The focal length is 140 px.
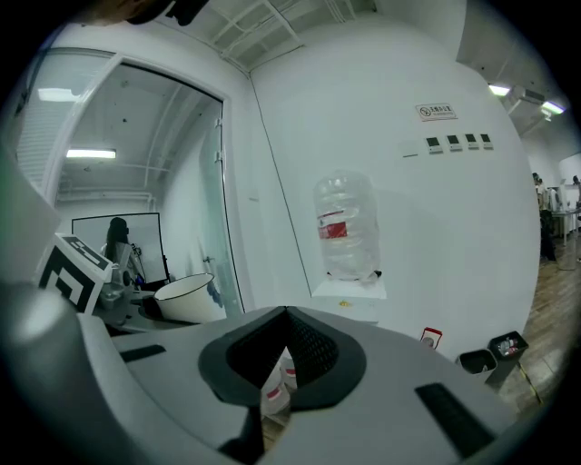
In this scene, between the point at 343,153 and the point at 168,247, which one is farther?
the point at 168,247

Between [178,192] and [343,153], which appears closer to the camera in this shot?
[343,153]

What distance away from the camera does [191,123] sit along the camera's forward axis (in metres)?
1.83

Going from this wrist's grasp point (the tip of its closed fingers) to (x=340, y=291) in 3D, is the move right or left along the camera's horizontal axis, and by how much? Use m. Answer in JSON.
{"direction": "right", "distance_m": 0.211}

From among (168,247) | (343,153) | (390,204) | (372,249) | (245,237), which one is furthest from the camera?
(168,247)

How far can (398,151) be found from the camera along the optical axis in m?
0.54

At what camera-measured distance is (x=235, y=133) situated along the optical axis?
0.88 metres

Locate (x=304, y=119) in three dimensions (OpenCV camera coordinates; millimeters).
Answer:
(98, -782, 776)

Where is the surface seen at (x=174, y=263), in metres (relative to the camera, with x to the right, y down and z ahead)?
(-2.537, 0.659, 2.459)

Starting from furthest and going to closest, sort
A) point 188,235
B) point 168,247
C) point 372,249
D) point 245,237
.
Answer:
point 168,247 → point 188,235 → point 245,237 → point 372,249

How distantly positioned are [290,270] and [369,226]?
59.0cm

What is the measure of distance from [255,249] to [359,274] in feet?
2.19

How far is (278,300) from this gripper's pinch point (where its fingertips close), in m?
1.00

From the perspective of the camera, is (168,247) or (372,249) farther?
(168,247)

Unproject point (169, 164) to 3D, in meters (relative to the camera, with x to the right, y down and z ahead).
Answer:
(-2.987, -1.707, 2.521)

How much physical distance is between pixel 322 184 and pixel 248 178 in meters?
0.62

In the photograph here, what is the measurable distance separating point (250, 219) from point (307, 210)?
395 mm

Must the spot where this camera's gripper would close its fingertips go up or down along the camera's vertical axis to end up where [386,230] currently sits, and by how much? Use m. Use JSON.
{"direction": "up", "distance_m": 0.072}

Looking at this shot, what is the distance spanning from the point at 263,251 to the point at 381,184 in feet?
2.78

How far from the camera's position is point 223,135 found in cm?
81.8

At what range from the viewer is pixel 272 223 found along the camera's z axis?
3.153 ft

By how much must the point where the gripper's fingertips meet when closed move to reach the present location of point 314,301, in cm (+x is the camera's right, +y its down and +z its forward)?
(11.0, 23.6, 43.6)

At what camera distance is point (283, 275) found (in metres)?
0.95

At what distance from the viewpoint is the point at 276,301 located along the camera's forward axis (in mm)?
999

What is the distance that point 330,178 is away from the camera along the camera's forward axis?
0.53 metres

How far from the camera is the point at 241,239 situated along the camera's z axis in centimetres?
84.8

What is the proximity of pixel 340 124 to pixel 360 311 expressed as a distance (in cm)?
97.7
